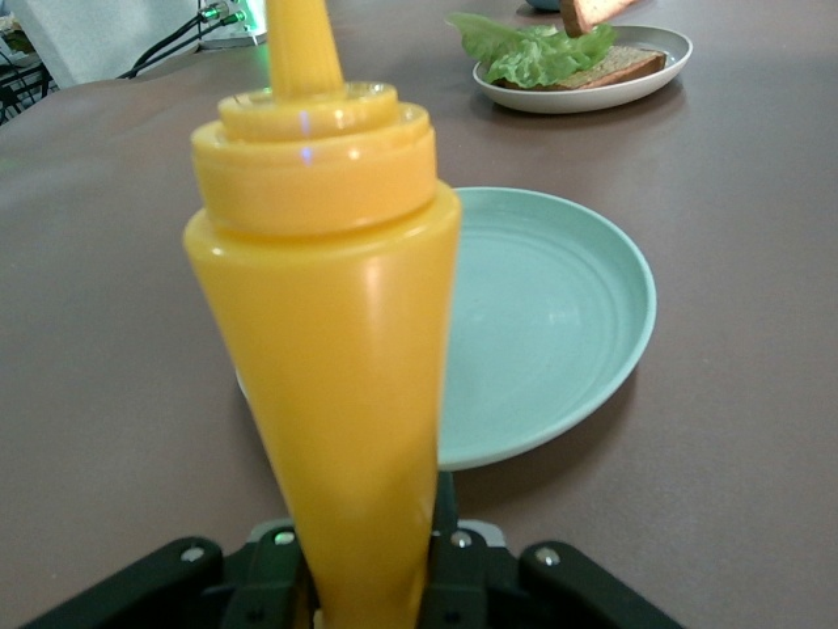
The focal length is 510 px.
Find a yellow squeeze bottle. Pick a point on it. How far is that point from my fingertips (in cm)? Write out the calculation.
Where the fingertips would meet: pixel (389, 501), depth: about 16.4 cm
Yellow squeeze bottle: pixel (321, 239), depth: about 6.1 cm
Forward = object depth - fingertip depth = 6.1 - 16.4 = -10.3 cm
Right of the fingertips: about -0.1 cm
Down from the fingertips: about -6.9 cm
Straight-line distance = sqrt(forward^2 + right^2 + down^2) = sqrt((-10.3)^2 + (-0.1)^2 + (-6.9)^2) = 12.4 cm
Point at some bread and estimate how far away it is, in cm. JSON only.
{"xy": [623, 64], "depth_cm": 45.4}
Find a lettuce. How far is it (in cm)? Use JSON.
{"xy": [530, 55], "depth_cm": 45.9}
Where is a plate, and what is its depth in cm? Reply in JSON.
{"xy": [557, 304], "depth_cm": 25.3}
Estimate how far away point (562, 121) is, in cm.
43.6
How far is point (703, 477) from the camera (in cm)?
18.0
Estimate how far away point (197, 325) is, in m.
0.305
